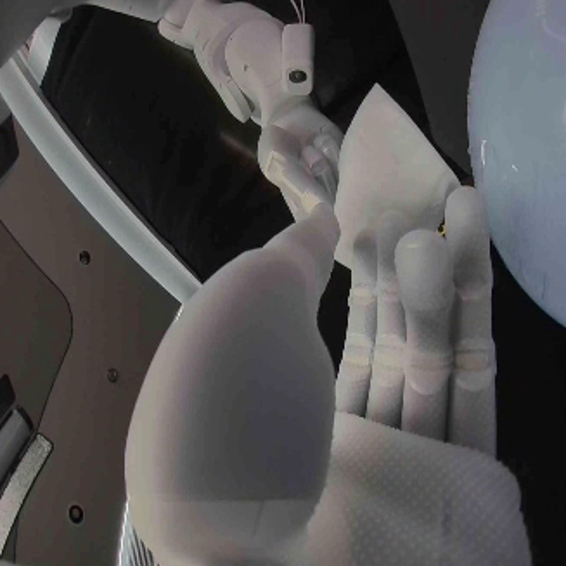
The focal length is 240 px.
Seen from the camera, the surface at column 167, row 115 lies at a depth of 99.9 centimetres.
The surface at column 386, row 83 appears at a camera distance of 85.9 centimetres.
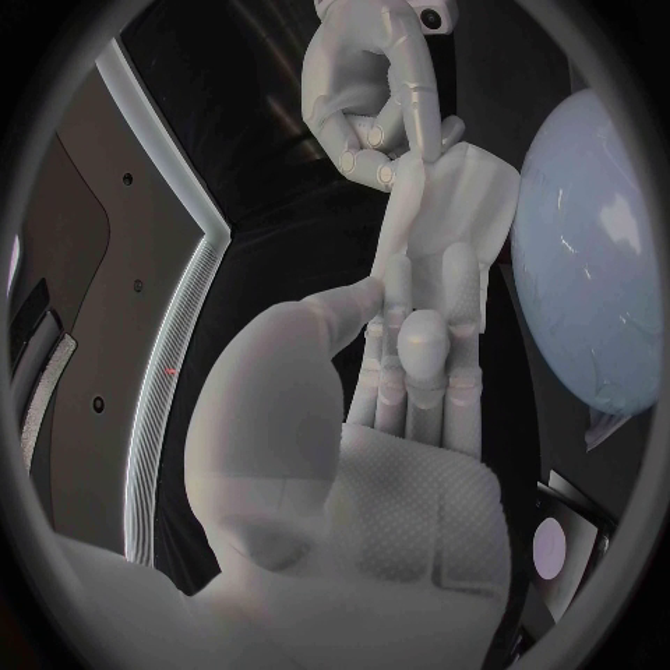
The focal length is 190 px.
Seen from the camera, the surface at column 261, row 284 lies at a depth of 105.9 centimetres.
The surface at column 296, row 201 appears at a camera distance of 115.4 centimetres.
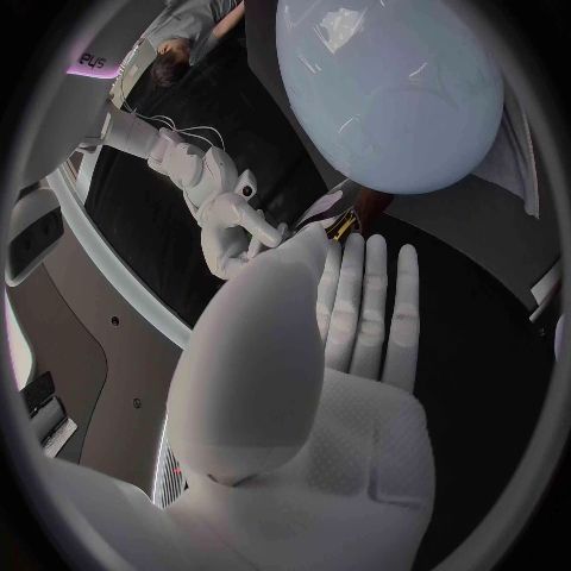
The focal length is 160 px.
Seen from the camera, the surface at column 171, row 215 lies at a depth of 96.3 centimetres.
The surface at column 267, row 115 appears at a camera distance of 82.9 centimetres.
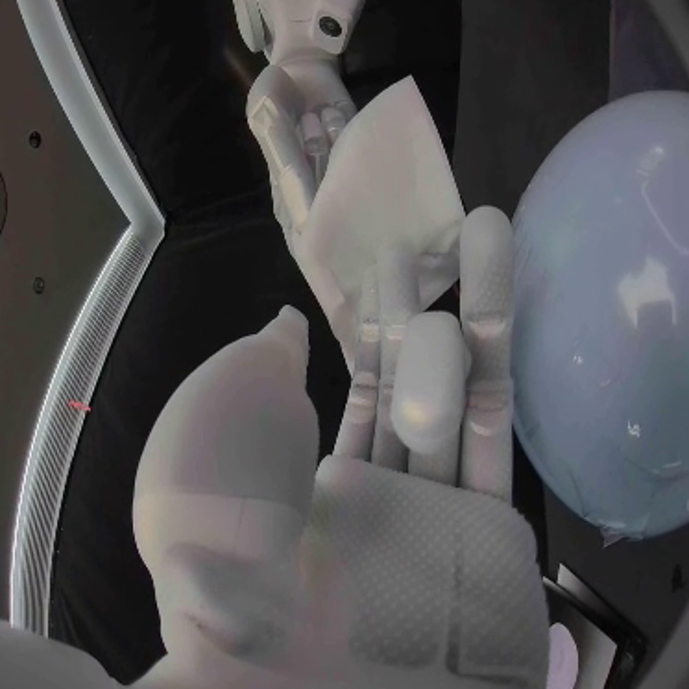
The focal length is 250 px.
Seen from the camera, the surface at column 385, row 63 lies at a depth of 74.2 centimetres.
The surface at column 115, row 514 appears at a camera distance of 65.1 centimetres.
